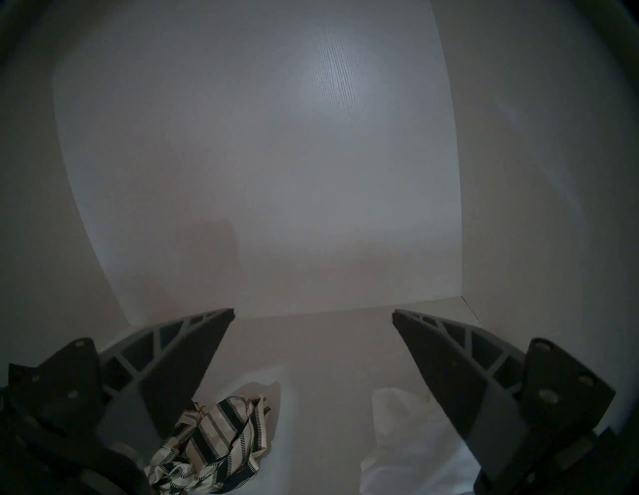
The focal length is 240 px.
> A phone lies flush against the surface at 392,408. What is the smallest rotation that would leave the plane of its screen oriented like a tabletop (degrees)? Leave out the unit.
16
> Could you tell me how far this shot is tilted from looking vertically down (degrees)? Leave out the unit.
70
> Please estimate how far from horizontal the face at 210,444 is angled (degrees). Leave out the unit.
1
